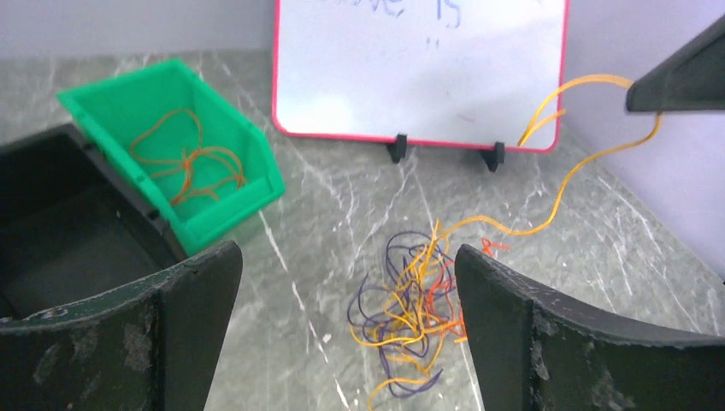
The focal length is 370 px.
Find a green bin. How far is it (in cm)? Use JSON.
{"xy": [116, 106], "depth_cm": 36.7}
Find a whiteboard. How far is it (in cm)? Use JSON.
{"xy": [436, 70], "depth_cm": 50.3}
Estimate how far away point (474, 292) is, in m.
0.124
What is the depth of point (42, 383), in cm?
5.8
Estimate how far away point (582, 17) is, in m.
0.677
